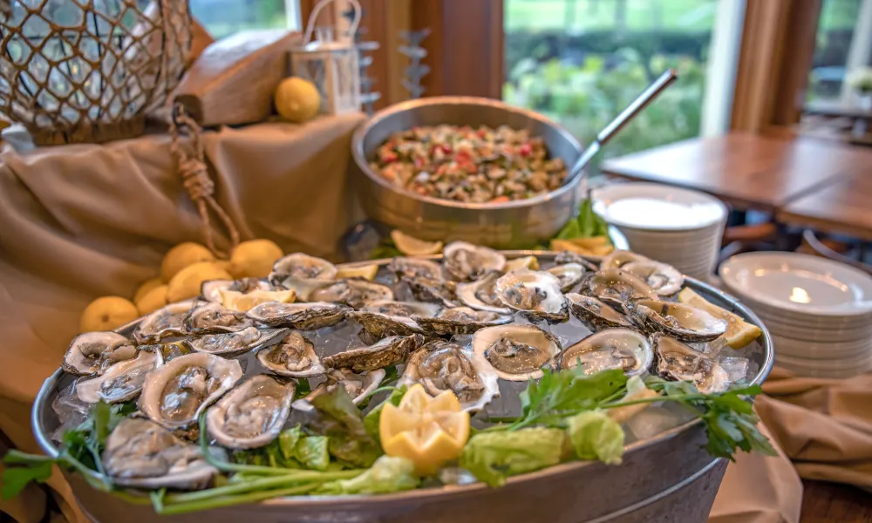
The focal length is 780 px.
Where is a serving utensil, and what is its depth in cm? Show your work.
Position in the image: (623, 120)
Edges: (567, 177), (674, 70)
Size in the image = √((674 − 567)² + (177 − 70)²) = 151 px
Physical size ≈ 19.2 cm
Distance = focal length × physical size ÷ size in the image = 780 × 19.2 ÷ 151 = 99.2 cm
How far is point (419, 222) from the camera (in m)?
0.986
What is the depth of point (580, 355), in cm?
67.9
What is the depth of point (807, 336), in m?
0.926
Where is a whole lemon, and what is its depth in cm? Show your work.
Position in the image: (194, 280)
Edges: (166, 294), (220, 267)
Size in the image = √((220 − 166)² + (294 − 267)²) = 60 px
Physical size ≈ 6.7 cm
Distance = focal length × physical size ÷ size in the image = 780 × 6.7 ÷ 60 = 87.1 cm
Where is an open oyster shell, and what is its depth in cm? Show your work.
Position in the image: (153, 458)
Edges: (105, 444), (214, 475)
Size in the image = √((214 − 105)² + (475 − 444)²) = 113 px
Physical size ≈ 8.0 cm
Distance = focal length × physical size ÷ size in the image = 780 × 8.0 ÷ 113 = 55.2 cm
